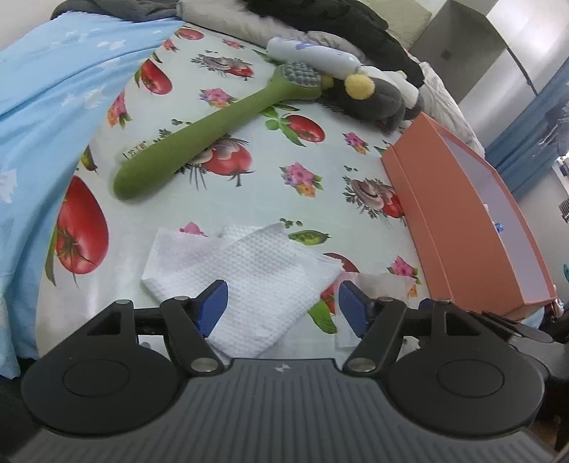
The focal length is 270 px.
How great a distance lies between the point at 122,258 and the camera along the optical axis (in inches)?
7.18

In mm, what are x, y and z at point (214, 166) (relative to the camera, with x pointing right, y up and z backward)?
(-76, 63, -280)

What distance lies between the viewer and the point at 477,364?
0.163ft

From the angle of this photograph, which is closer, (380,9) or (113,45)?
(113,45)

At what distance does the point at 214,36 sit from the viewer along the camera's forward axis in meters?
0.48

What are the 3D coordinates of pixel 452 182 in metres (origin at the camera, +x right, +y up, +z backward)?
(0.230, 0.058, -0.310)

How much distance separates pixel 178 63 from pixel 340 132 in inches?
12.33

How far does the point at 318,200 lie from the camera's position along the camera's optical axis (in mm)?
320

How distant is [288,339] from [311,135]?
1.015 feet

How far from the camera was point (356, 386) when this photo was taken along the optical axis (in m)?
0.05

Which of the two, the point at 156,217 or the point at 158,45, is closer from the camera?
the point at 156,217

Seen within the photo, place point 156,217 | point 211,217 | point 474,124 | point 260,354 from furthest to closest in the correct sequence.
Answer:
point 474,124 > point 211,217 > point 156,217 > point 260,354

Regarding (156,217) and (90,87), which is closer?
(156,217)

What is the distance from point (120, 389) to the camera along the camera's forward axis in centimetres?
4.4

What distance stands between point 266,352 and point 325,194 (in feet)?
0.69

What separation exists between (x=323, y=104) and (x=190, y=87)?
26.7 centimetres

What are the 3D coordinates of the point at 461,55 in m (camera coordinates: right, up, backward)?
(1.524, 1.449, -1.558)

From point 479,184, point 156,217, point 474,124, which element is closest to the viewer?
point 156,217

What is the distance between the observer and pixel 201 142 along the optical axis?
269 mm

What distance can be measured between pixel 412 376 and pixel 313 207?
0.872 feet

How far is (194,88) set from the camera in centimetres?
35.0

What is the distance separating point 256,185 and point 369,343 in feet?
0.79

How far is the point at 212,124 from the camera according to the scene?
11.14 inches
